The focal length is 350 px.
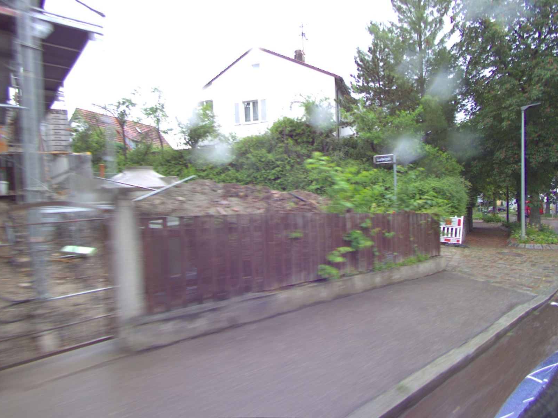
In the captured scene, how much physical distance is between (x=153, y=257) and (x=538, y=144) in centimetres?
1799

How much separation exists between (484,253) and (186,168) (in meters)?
14.0

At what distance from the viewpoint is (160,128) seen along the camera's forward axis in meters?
18.0

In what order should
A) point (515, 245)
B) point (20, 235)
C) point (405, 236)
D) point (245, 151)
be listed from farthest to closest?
point (245, 151), point (515, 245), point (405, 236), point (20, 235)

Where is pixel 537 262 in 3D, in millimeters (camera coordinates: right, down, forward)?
(6812, 1347, 9549)

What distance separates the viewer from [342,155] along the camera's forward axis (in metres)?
15.6

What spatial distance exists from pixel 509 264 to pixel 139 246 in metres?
9.45

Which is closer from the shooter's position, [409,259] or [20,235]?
[20,235]

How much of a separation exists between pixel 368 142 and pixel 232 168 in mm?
6569

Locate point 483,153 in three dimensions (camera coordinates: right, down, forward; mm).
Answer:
(9400, -2481, 16505)

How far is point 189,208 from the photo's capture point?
6692mm

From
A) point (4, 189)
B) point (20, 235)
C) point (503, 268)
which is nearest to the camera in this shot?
point (20, 235)

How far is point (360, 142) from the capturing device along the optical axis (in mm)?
14949

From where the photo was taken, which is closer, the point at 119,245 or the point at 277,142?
the point at 119,245

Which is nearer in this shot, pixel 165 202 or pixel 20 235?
pixel 20 235

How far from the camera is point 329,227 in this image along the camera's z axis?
4995 millimetres

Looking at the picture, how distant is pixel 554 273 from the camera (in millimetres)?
7997

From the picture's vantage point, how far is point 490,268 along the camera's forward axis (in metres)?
8.40

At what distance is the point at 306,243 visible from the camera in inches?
183

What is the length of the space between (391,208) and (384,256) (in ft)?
3.29

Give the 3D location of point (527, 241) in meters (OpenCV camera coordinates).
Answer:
(9.43, 1.18, 13.77)

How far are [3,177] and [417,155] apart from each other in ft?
55.8

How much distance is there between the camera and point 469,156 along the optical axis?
16715 mm
